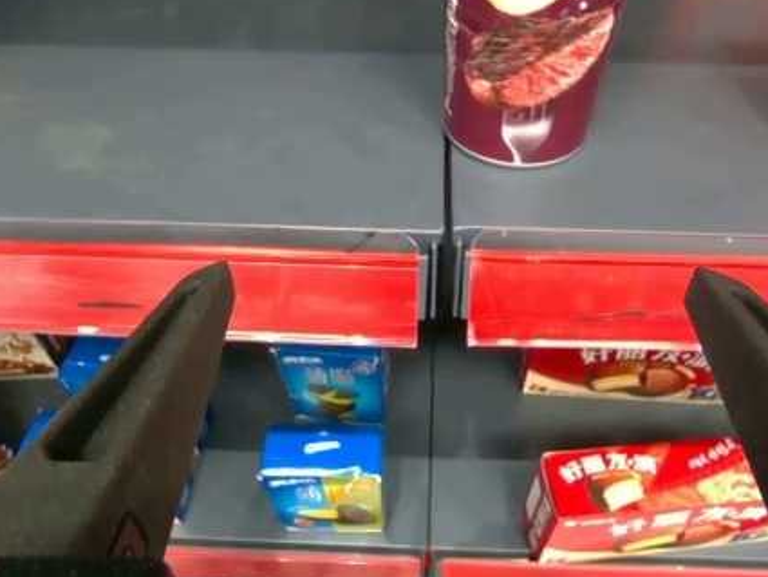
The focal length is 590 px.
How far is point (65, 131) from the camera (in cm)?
27.6
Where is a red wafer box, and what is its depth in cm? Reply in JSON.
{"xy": [627, 500], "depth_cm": 43.8}
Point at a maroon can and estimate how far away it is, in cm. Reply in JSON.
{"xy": [530, 29], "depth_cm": 20.6}
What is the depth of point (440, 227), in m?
0.235
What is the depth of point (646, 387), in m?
0.602
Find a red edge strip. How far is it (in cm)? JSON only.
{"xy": [355, 572], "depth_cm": 52.9}
